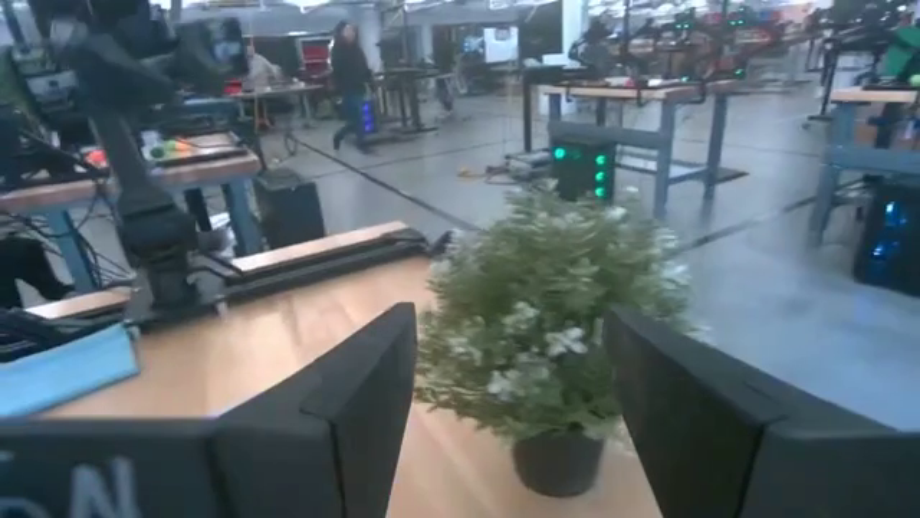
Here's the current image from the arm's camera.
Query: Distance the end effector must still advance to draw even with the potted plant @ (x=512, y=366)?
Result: About 0.124 metres.
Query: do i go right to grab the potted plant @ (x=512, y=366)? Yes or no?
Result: Yes.
